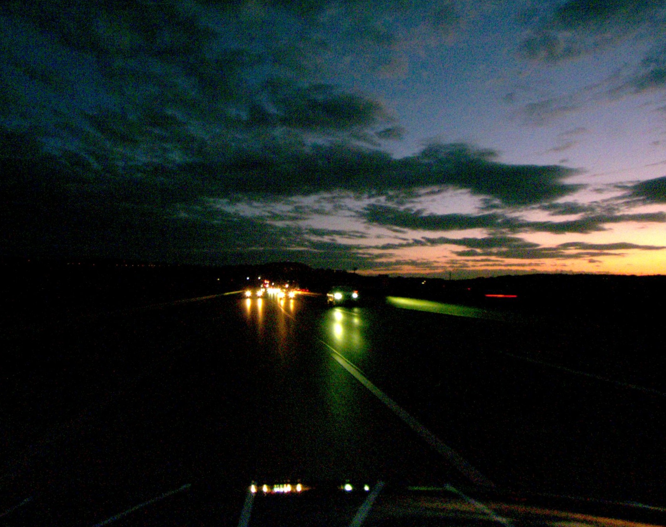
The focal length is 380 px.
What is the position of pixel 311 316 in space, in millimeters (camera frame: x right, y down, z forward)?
(-1142, 2892, 20599)

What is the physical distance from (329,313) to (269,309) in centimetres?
592

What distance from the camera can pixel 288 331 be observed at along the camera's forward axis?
14.0 metres

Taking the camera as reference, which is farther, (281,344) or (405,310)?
(405,310)

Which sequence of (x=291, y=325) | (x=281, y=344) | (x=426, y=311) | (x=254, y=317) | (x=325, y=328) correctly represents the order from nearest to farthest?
1. (x=281, y=344)
2. (x=325, y=328)
3. (x=291, y=325)
4. (x=254, y=317)
5. (x=426, y=311)

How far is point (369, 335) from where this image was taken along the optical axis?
12.7m

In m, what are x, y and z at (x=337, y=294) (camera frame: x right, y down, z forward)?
(0.36, 2.76, 34.02)

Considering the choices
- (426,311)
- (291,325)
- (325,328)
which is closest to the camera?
(325,328)

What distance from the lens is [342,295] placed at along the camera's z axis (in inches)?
1342

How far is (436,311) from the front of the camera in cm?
2199

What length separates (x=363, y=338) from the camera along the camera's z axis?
12.0 meters

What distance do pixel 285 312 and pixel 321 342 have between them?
12.9 m

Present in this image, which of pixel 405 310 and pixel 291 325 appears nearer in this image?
pixel 291 325

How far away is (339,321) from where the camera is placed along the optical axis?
58.3 feet

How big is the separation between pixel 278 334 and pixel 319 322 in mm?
4373

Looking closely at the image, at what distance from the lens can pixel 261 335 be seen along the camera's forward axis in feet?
42.2

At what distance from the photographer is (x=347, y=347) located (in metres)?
10.3

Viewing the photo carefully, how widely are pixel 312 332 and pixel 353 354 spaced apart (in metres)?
4.51

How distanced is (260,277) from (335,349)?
54739mm

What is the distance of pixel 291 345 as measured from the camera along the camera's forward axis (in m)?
10.6

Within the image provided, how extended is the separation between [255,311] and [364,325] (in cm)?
1210

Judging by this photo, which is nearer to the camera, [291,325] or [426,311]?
[291,325]

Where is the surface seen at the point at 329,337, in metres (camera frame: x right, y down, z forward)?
(-0.11, 2.39, 12.27)
